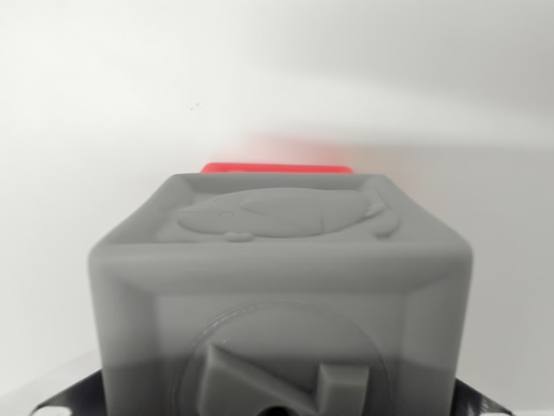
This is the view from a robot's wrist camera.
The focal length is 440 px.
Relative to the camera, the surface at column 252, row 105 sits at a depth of 0.154 metres.
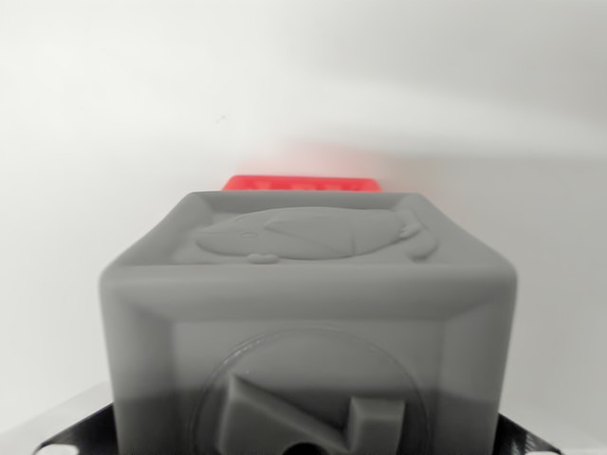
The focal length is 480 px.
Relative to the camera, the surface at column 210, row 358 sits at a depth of 0.074 metres.
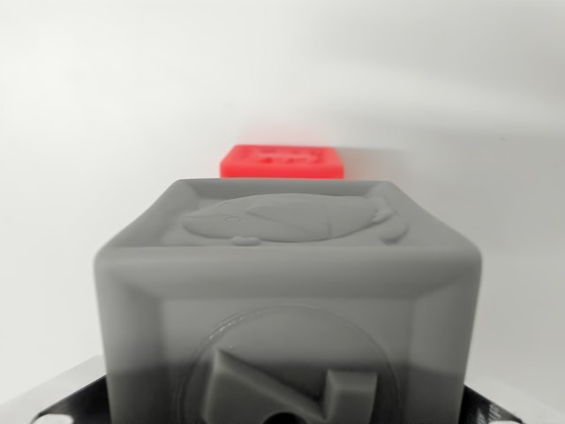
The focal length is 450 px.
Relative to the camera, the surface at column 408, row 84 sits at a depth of 0.228 metres.
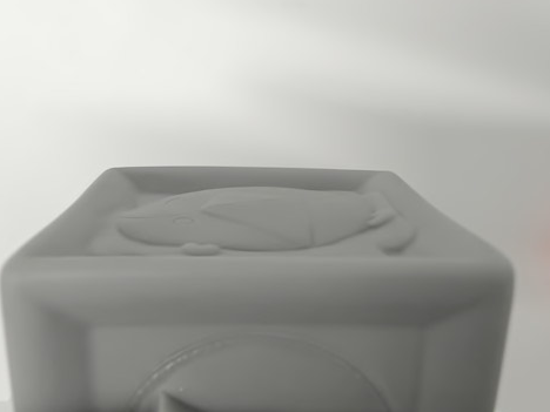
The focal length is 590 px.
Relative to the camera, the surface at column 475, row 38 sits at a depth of 0.217 metres.
